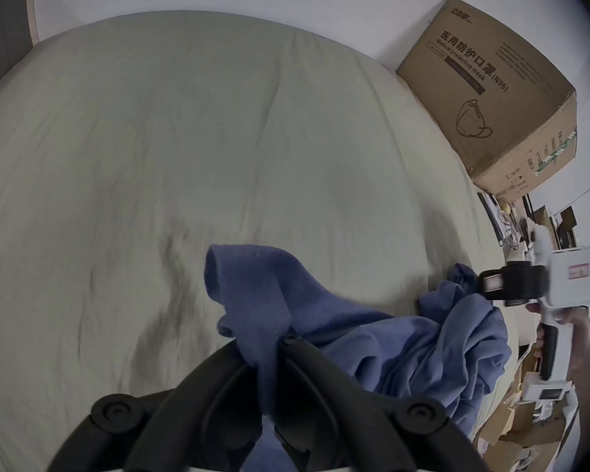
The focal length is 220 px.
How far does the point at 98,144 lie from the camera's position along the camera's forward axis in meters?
0.135

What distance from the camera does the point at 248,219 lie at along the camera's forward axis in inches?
6.59

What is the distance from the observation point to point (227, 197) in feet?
0.549

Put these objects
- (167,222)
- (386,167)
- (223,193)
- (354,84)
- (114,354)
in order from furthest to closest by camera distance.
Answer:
(354,84), (386,167), (223,193), (167,222), (114,354)

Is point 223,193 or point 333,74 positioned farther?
point 333,74

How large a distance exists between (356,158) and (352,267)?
145mm

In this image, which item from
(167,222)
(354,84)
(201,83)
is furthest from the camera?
(354,84)

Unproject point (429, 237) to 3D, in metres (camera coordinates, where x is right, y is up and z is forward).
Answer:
(0.184, -0.003, 0.261)

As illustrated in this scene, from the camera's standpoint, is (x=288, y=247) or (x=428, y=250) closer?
(x=288, y=247)

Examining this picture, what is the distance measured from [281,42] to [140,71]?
0.345 m

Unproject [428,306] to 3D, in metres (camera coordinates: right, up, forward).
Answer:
(0.147, -0.076, 0.200)

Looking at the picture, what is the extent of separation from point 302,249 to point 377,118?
0.314 metres

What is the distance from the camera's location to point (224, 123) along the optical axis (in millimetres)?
198

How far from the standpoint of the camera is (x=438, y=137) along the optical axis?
486 mm

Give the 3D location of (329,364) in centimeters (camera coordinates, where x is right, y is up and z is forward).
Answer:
(1.4, -4.9, 7.3)

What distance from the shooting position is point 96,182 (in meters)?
0.125

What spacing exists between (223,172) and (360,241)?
14.2cm

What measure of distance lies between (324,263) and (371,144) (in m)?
0.210

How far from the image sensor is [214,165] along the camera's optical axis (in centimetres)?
17.4

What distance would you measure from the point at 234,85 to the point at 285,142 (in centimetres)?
12.1

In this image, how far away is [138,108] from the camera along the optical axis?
166 millimetres

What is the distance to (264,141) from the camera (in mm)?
207
